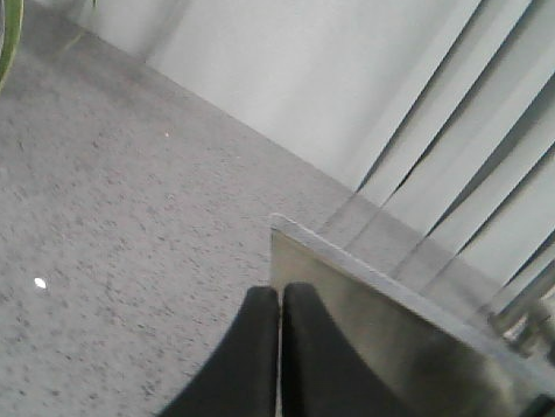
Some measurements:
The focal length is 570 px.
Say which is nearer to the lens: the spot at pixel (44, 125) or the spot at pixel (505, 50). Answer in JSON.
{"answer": "spot at pixel (44, 125)"}
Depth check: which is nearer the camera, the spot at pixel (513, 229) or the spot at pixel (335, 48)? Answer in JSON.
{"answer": "spot at pixel (335, 48)"}
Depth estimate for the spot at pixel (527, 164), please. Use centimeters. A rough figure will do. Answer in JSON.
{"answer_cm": 66}
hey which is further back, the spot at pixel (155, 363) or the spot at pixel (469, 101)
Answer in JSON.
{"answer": "spot at pixel (469, 101)"}
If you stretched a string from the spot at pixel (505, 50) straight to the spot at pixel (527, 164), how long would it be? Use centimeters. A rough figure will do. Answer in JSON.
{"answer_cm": 13}
